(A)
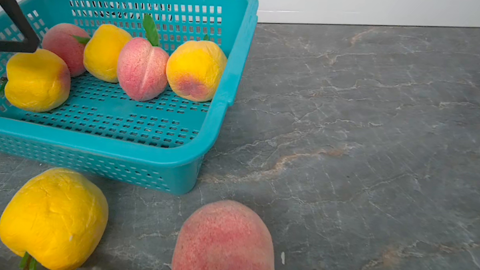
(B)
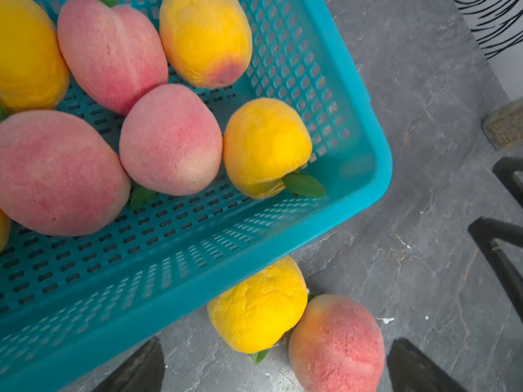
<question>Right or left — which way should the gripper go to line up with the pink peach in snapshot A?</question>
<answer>Left.</answer>
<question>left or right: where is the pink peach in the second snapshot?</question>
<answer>Left.</answer>
